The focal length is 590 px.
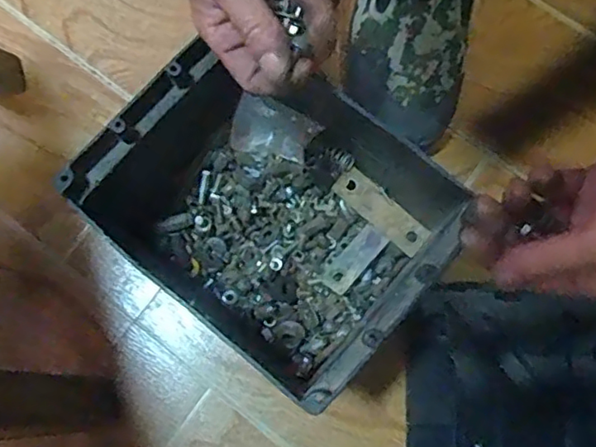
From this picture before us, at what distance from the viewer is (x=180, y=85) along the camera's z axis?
39.7 cm

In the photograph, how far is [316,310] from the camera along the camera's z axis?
47.0cm

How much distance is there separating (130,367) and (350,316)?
7.44 inches

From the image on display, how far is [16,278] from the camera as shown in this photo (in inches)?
19.83

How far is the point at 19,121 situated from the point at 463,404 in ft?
1.486

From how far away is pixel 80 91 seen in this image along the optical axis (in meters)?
0.545

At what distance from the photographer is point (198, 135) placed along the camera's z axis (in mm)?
471

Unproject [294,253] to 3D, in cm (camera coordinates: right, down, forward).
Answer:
(-0.3, 2.4, 47.6)

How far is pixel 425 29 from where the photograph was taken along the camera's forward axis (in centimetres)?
47.8

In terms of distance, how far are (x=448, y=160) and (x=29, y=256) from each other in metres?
0.375

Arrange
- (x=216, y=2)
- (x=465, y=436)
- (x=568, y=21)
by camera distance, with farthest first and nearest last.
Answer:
(x=568, y=21) > (x=465, y=436) > (x=216, y=2)

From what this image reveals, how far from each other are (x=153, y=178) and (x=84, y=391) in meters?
0.184

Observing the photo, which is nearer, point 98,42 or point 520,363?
point 520,363

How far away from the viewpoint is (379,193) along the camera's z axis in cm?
46.0

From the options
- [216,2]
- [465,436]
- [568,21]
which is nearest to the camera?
[216,2]

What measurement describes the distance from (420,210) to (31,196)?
33.3cm

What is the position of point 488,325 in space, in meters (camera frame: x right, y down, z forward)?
(0.155, 0.083, 0.484)

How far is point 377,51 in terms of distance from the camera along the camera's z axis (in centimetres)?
50.2

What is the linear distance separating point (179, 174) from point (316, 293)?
14.5cm

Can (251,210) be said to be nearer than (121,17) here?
Yes

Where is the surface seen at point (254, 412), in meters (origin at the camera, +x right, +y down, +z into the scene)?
(-0.036, 0.155, 0.484)

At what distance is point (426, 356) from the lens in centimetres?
48.3
